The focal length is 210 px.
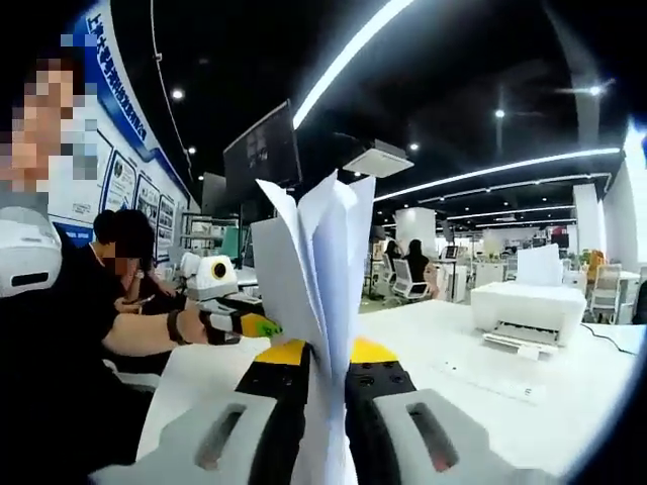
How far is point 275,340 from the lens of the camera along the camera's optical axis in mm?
232

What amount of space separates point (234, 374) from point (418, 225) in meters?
6.13

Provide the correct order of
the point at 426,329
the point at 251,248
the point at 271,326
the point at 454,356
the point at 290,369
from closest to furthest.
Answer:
the point at 290,369, the point at 271,326, the point at 454,356, the point at 426,329, the point at 251,248

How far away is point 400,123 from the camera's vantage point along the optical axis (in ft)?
8.53

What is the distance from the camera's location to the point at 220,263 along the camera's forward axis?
300mm

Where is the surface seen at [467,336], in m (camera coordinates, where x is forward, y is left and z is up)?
(0.511, -0.448, -0.286)

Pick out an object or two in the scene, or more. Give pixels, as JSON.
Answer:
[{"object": "printer", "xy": [526, 308]}]

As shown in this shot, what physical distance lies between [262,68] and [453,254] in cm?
376.1

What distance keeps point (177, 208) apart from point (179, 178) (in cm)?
66.9

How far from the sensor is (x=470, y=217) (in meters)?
5.23

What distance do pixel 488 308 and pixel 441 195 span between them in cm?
559.6

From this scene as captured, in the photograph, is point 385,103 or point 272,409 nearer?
point 272,409

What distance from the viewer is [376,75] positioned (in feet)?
5.75

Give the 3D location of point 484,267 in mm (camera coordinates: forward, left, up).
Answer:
(4303, -4094, -552)

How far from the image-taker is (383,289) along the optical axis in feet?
13.92

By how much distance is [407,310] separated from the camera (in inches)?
34.65

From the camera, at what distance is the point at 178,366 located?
32.5 centimetres

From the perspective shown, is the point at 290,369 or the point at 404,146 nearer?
the point at 290,369
